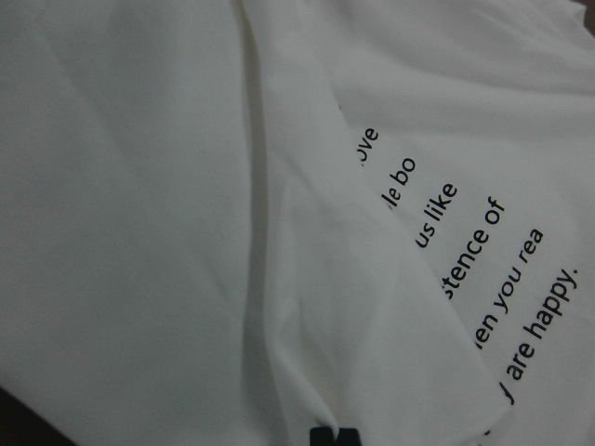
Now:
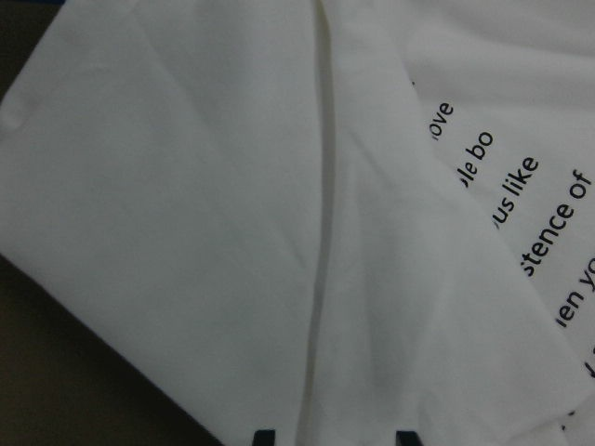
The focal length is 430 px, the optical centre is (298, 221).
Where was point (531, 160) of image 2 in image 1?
[450, 186]
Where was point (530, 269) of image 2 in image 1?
[450, 293]
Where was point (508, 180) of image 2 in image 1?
[429, 206]
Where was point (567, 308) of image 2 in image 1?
[483, 331]
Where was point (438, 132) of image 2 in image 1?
[363, 157]
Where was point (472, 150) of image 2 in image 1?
[396, 176]
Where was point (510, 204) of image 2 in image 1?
[431, 229]
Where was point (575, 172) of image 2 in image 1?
[490, 199]
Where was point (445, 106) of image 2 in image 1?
[371, 131]
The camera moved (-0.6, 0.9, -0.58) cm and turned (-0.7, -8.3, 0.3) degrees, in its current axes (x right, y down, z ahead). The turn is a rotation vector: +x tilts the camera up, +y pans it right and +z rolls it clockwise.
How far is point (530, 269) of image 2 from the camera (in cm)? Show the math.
Same point in image 1: (450, 293)
Lens distortion: small
Without the rotation = (450, 293) rotated by (0.7, 8.3, -0.3) degrees = (524, 291)
Shift in y = 291 - 269 = 22 px
Pixels from centre = 291 - 221 = 70 px
Depth = (focal length · move down - pixels from centre · move ahead) / shift = (430 · 0.9 - 70 · (-0.58)) / 22 = (387 - (-40.6)) / 22 = 427.6 / 22 = 19.4 cm
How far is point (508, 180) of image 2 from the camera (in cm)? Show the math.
Same point in image 1: (429, 206)
Lens distortion: small
Without the rotation = (429, 206) rotated by (0.7, 8.3, -0.3) degrees = (501, 199)
Shift in y = 199 - 180 = 19 px
Pixels from centre = 199 - 221 = -22 px
Depth = (focal length · move down - pixels from centre · move ahead) / shift = (430 · 0.9 - (-22) · (-0.58)) / 19 = (387 - 12.76) / 19 = 374.24 / 19 = 19.7 cm
